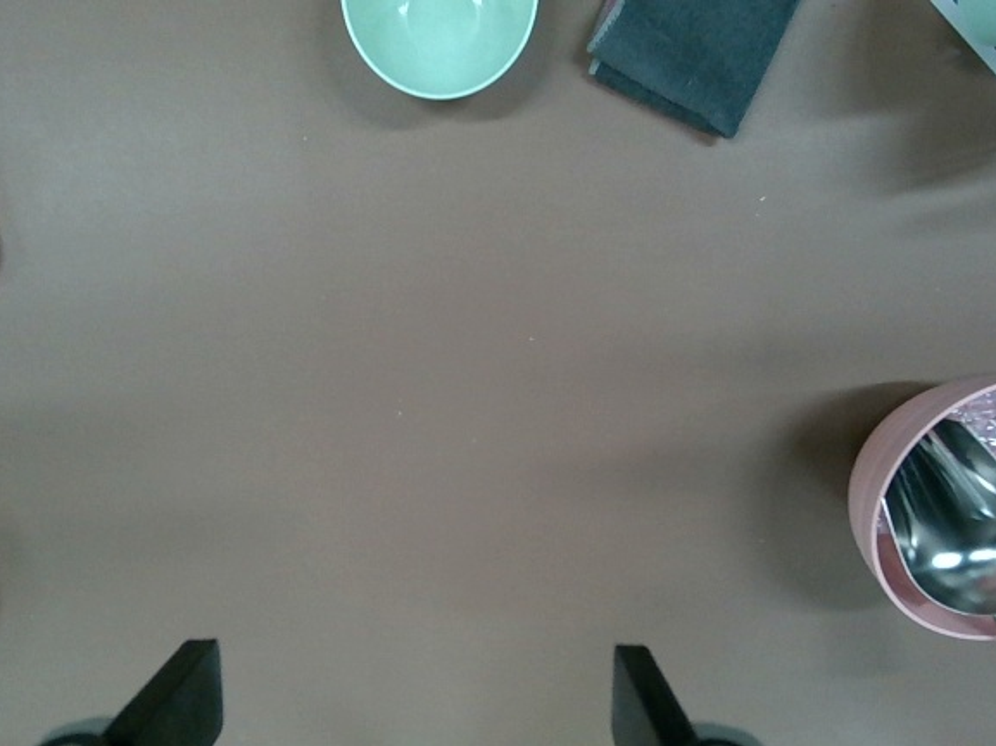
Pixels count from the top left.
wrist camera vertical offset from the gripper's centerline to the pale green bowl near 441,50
up: 27.3 cm
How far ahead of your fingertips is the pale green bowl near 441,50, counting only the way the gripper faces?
32.1 cm
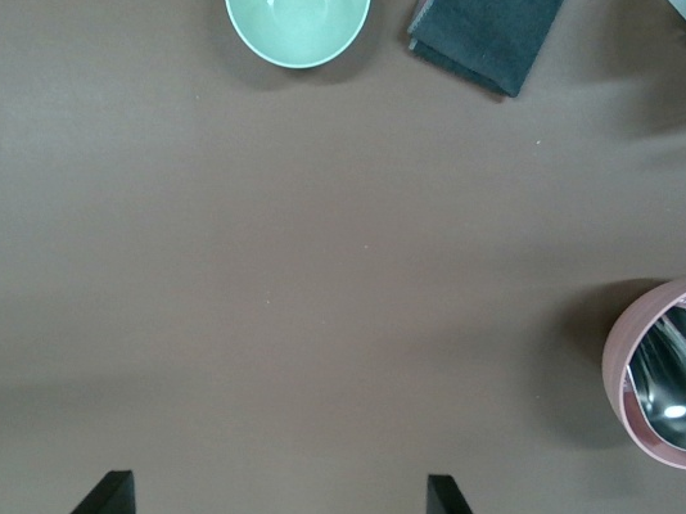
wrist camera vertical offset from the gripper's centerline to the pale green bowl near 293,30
up: 27.5 cm
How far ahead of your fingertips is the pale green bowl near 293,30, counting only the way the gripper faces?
32.0 cm
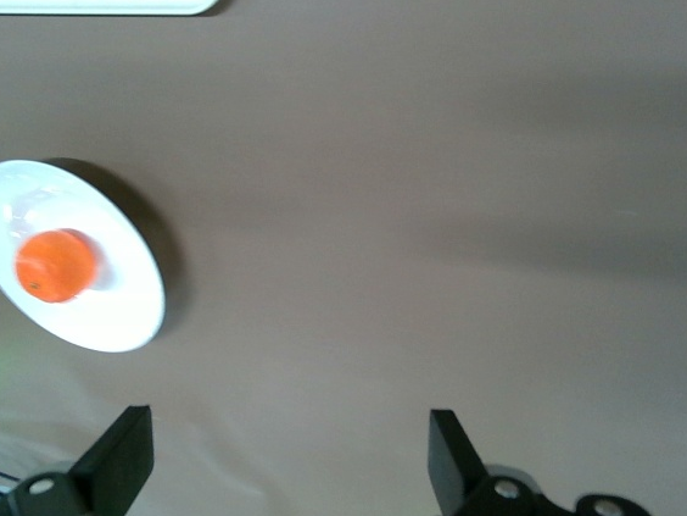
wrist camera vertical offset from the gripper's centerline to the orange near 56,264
up: 1.1 cm
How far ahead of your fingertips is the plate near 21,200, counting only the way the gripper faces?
31.6 cm
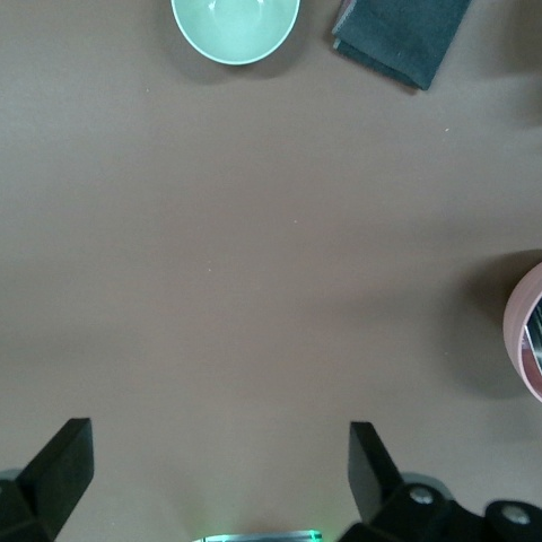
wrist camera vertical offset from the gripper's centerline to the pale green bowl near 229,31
up: 27.5 cm
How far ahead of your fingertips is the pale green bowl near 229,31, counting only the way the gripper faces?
32.0 cm
